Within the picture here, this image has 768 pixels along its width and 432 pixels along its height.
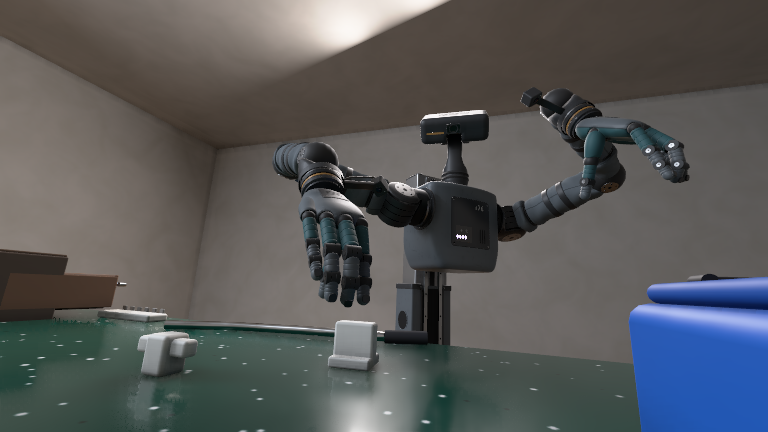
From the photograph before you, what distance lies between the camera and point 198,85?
2.960 m

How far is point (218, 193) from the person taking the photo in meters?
4.187

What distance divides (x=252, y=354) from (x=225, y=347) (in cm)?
6.5

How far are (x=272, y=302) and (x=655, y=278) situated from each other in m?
3.573

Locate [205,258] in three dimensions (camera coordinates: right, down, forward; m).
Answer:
(-2.242, 0.534, 4.008)

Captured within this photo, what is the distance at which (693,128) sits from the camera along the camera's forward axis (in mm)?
2662

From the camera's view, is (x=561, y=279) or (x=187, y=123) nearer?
(x=561, y=279)

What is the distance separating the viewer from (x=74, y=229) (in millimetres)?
2850

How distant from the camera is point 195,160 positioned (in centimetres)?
404.2

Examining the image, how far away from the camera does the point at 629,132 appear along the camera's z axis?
478 mm

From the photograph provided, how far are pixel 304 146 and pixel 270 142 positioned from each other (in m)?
3.923

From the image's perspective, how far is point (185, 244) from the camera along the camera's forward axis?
3878 mm

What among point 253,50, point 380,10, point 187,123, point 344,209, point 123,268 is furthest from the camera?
point 187,123

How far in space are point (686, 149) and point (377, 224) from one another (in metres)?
2.751

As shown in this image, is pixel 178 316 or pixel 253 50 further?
pixel 178 316

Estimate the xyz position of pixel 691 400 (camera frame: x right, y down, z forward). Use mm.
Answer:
(133, 80, 138)

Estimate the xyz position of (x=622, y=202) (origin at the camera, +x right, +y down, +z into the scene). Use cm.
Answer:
(202.1, -11.4, 270.4)

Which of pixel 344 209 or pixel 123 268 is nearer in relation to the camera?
pixel 344 209

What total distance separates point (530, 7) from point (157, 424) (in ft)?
8.312

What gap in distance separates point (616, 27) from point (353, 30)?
1.761m

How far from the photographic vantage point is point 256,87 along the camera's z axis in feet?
9.673

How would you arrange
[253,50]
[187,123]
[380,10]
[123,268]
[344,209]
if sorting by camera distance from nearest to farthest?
[344,209] < [380,10] < [253,50] < [123,268] < [187,123]

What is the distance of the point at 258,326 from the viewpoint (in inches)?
23.64
